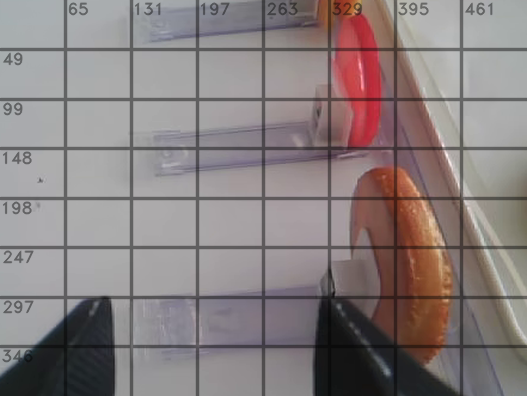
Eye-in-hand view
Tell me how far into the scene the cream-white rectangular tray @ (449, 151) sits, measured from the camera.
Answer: Roughly 39.1 centimeters
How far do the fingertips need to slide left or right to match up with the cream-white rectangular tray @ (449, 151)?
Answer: 16.1 centimeters right
